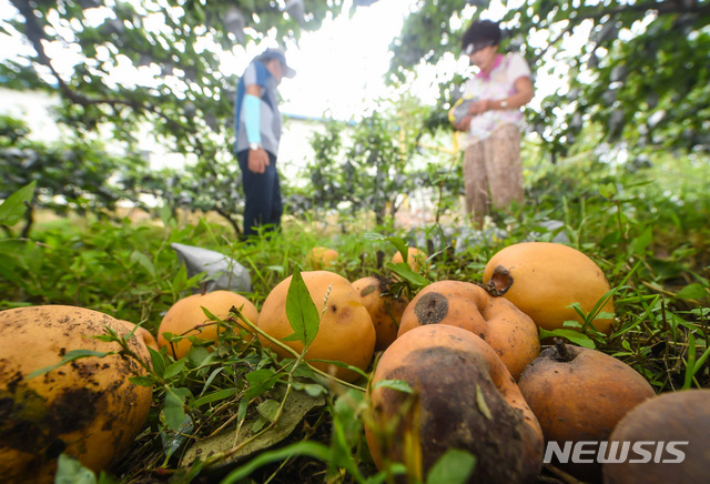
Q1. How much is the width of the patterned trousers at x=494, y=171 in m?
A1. about 0.46m

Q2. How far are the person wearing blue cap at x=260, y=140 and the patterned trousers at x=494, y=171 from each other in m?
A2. about 1.81m

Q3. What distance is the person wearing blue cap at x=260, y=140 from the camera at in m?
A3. about 2.75m

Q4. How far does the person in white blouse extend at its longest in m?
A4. about 1.56m

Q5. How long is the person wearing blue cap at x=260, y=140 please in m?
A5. about 1.43m

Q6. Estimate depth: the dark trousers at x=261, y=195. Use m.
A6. about 2.83m

